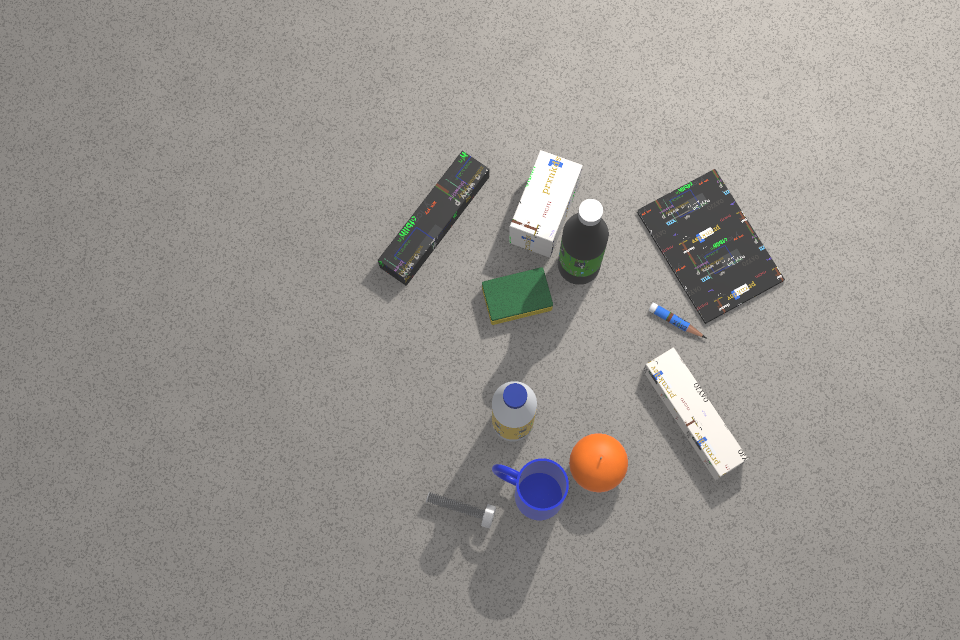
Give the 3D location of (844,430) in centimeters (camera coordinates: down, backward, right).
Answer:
(15.0, -185.9, 49.4)

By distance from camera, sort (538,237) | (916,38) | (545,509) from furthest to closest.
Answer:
(916,38) > (538,237) > (545,509)

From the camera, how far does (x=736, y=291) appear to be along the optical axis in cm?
189.8

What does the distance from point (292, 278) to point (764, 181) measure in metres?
0.682

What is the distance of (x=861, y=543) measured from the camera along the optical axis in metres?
1.821

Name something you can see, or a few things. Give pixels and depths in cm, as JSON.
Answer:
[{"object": "book", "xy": [710, 246], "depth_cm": 191.5}, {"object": "box", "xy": [694, 414], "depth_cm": 182.5}]

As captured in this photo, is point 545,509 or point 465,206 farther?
point 465,206

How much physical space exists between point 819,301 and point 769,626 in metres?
0.451

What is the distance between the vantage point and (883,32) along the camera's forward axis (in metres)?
2.005

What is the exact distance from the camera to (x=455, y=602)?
5.922 feet

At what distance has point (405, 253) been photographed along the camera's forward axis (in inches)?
74.25

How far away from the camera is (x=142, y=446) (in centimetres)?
185.9

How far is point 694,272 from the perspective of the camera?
190.6 cm

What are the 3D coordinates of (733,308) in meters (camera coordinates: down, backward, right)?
(-0.016, -1.901, 0.352)

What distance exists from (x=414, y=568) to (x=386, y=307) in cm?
36.1

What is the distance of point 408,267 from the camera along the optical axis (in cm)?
188.1

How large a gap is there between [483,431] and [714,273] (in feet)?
1.278
